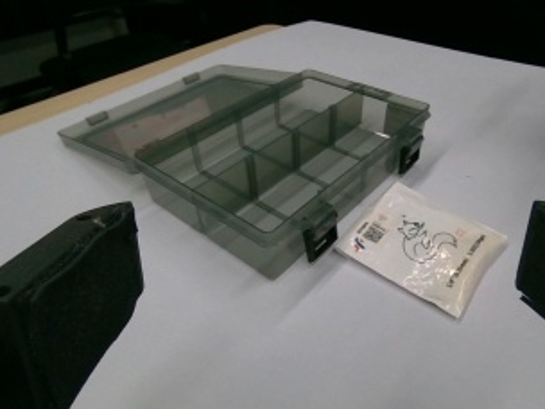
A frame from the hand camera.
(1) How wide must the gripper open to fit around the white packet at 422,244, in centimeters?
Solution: 8.0 cm
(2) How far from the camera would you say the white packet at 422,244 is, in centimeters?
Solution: 24.8 cm
